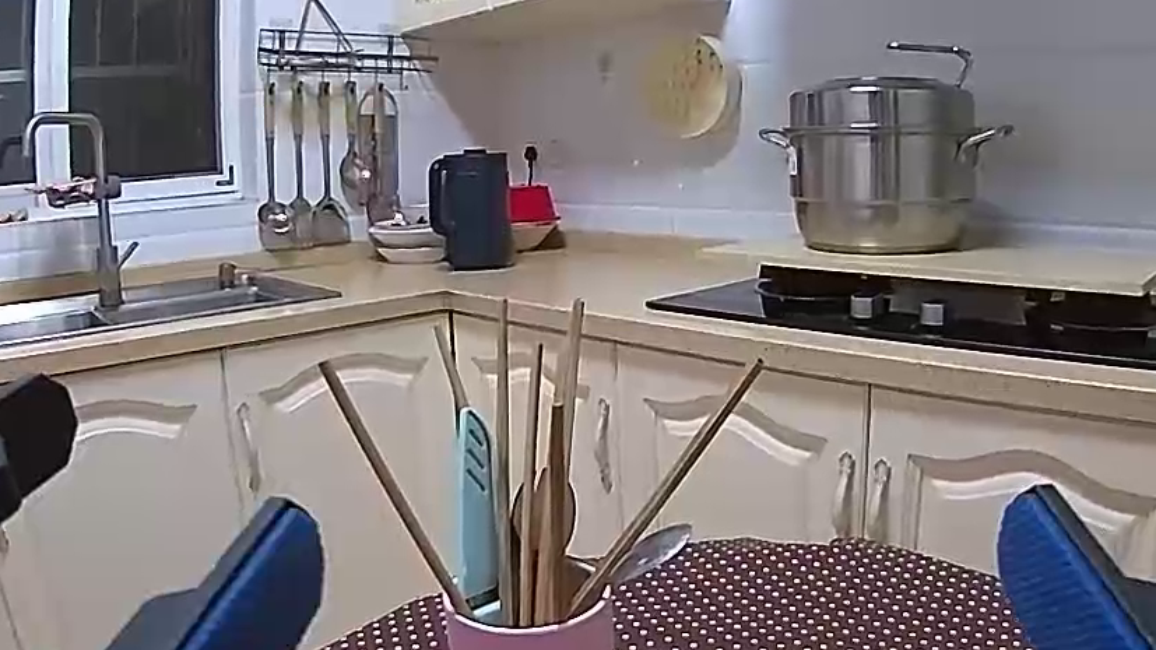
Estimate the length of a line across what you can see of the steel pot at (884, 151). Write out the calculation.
Actual size ≈ 28.4 cm
Edge pixels: (795, 209), (973, 119)
Size in the image = sqrt((973 - 795)^2 + (209 - 119)^2) = 199 px
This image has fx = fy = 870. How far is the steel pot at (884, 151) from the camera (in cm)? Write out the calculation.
Distance = focal length * actual size / size in the image = 870 * 28.4 / 199 = 124.2 cm
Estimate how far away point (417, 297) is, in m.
1.39
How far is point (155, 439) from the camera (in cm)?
106.0
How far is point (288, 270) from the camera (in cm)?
167.6
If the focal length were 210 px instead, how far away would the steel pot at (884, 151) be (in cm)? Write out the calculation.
Distance = focal length * actual size / size in the image = 210 * 28.4 / 199 = 30.0 cm
